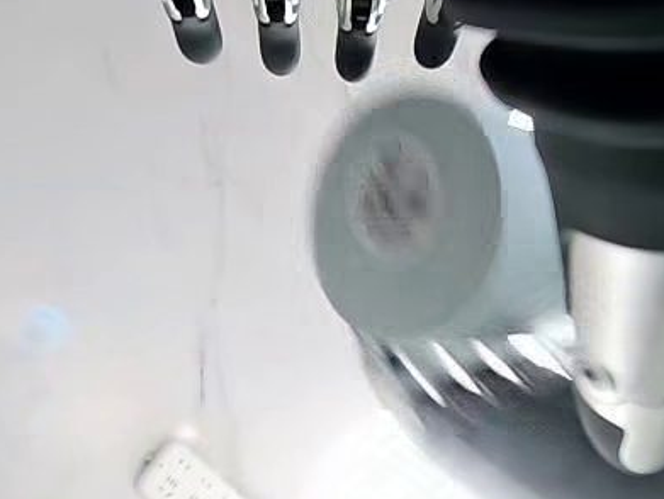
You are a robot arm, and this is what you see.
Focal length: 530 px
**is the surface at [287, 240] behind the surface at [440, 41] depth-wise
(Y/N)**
Y

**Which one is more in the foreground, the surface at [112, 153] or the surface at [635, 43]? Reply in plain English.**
the surface at [635, 43]

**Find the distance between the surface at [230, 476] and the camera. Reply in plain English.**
That's 73.7 centimeters.

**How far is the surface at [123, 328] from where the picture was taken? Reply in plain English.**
It's about 68.3 centimeters away.

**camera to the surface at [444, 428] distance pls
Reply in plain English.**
It's roughly 22.2 centimeters from the lens.

